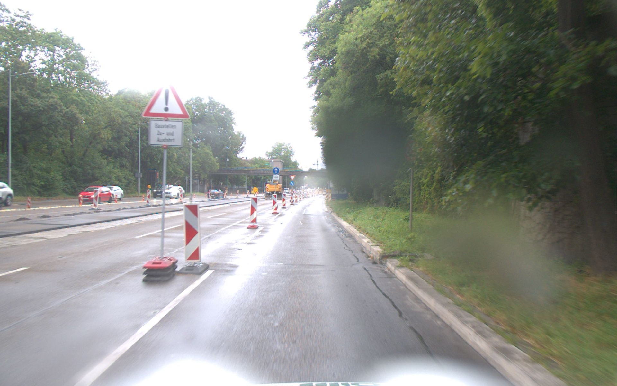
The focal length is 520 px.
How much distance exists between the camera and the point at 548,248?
9422 millimetres

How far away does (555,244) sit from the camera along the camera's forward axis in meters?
9.59

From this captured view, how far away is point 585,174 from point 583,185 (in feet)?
0.56

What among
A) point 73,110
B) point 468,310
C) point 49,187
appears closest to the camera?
point 468,310

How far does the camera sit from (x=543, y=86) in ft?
23.3

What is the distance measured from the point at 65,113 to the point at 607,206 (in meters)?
47.0

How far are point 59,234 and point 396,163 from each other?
2161 cm

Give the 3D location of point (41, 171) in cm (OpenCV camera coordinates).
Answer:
(-2556, -164, 4874)

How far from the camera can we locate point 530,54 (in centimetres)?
684

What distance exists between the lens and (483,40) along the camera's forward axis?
6262 mm

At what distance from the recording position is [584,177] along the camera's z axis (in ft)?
24.9

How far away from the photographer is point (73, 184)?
55.2 metres

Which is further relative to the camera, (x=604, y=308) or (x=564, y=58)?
(x=564, y=58)

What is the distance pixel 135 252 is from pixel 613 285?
32.4 ft

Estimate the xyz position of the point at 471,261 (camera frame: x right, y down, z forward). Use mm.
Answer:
(2778, 1198, 9099)

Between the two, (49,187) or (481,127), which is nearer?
(481,127)

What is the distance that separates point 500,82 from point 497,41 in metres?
2.11

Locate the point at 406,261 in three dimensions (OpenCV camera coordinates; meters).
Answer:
(1.82, 1.33, 10.14)

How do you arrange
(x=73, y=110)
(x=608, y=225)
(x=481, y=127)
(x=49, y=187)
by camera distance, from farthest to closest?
(x=49, y=187) > (x=73, y=110) > (x=481, y=127) > (x=608, y=225)

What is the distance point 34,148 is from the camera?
171 feet

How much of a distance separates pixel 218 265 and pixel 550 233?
6.37m

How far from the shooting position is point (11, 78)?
44422mm

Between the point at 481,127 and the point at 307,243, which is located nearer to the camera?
the point at 481,127
